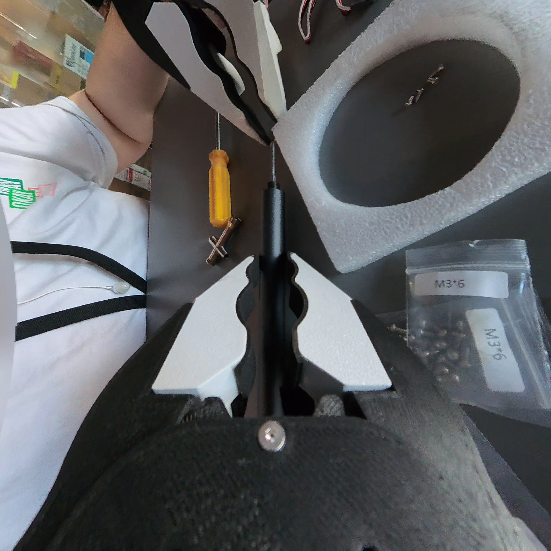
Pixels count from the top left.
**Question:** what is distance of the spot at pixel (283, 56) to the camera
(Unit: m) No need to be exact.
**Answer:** The spot at pixel (283, 56) sits about 0.19 metres away.

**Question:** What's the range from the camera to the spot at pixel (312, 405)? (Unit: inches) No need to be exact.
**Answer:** 5 inches or so.

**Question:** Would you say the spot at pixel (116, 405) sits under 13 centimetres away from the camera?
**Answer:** yes

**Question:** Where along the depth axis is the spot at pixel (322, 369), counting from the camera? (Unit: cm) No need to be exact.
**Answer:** The depth is 7 centimetres.

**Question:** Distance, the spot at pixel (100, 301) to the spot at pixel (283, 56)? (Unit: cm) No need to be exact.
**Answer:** Looks like 28 centimetres.

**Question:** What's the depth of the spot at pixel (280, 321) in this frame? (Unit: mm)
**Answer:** Maybe 140 millimetres.

